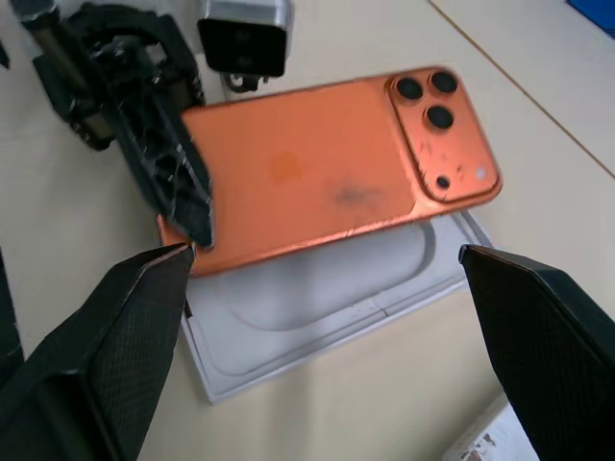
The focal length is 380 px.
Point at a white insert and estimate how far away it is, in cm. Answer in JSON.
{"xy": [263, 316], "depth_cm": 19.0}
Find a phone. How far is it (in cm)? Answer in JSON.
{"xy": [319, 165], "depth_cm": 15.5}
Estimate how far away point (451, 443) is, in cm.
17.1
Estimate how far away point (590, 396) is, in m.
0.057
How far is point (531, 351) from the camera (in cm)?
6.9
